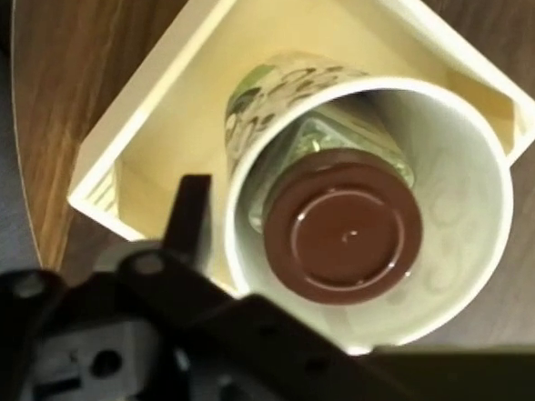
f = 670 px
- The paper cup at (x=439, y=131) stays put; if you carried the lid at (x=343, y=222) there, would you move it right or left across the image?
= right
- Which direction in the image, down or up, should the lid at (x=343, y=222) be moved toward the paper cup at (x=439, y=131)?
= up
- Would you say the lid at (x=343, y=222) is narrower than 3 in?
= yes
